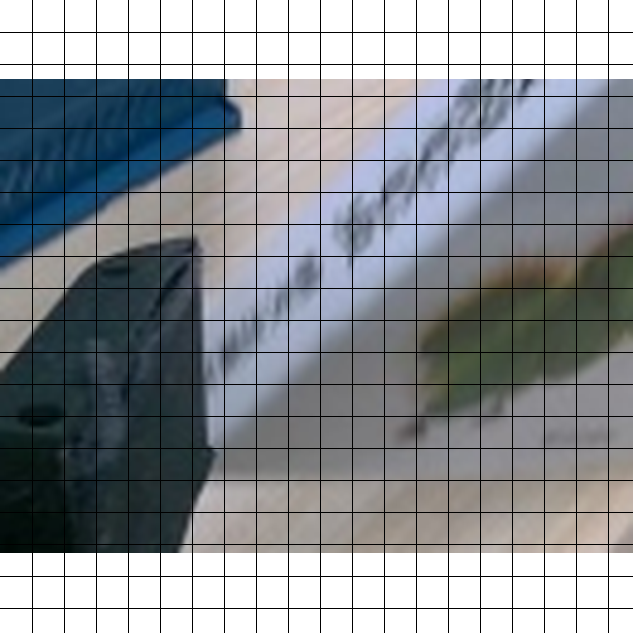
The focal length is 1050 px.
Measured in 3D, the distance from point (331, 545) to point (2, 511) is 16.9 cm.
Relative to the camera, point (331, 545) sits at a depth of 23.6 cm.
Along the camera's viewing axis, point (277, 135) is 30.5 cm out.
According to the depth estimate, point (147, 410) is 8.4 cm from the camera.
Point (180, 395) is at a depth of 9.3 cm.
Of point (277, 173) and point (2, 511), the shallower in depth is point (2, 511).
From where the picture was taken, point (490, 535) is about 23.9 cm away.
